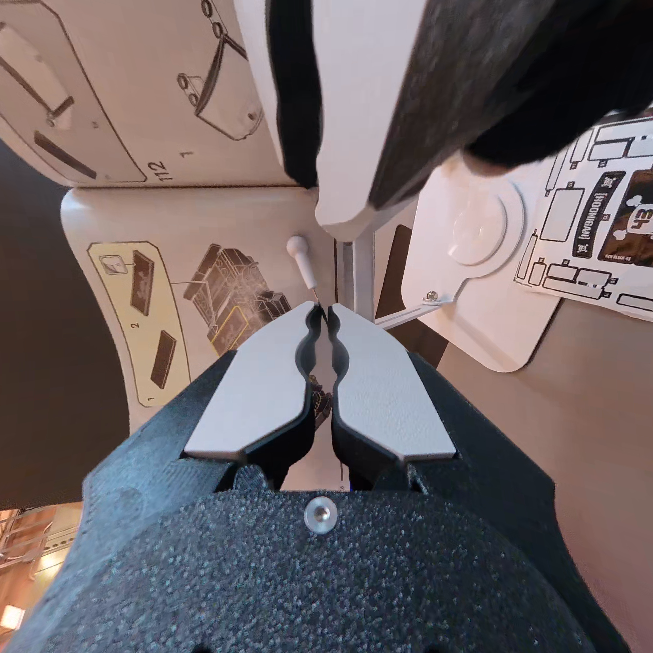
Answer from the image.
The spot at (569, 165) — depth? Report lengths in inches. approximately 6.8 inches
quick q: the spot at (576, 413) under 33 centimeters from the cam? yes
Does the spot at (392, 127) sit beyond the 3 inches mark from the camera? no
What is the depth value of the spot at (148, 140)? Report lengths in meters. approximately 0.104 meters
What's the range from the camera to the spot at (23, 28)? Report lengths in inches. approximately 3.1 inches
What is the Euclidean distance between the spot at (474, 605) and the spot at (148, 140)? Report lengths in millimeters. approximately 156 millimeters
